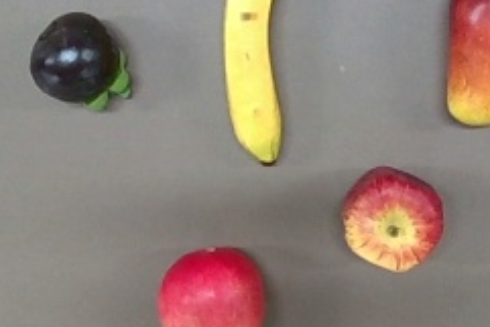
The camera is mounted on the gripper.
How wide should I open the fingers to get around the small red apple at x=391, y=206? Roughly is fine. roughly 0.07 m
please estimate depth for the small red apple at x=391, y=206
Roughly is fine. The camera is 0.52 m from the small red apple at x=391, y=206.
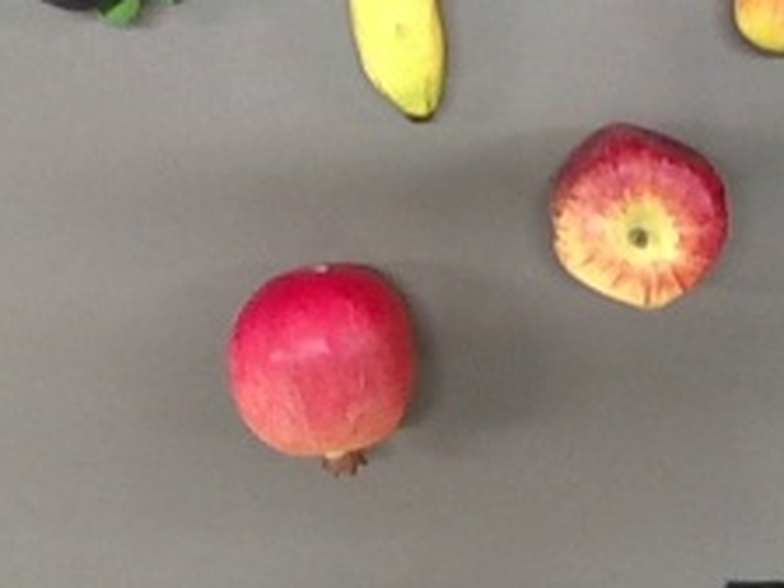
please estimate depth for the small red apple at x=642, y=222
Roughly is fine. The camera is 0.51 m from the small red apple at x=642, y=222.
